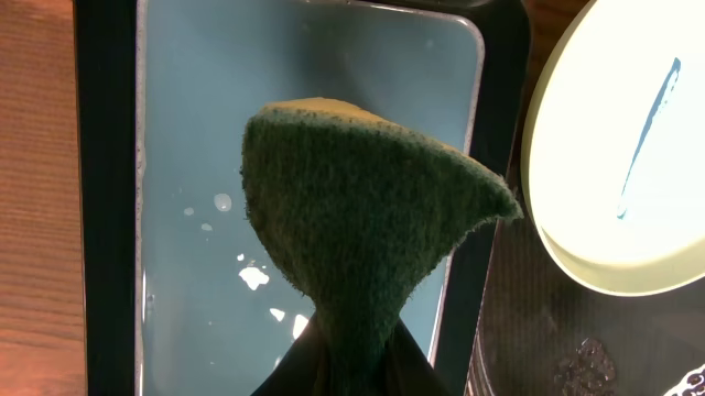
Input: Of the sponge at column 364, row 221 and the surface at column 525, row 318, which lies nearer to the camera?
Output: sponge at column 364, row 221
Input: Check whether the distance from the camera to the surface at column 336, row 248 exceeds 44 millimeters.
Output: Yes.
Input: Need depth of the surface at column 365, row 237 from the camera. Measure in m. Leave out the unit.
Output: 0.071
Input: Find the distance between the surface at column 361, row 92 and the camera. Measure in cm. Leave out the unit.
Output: 18.9
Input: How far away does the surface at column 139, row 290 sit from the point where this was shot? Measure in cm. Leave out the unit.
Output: 19.9
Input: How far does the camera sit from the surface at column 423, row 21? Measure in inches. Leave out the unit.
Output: 7.2
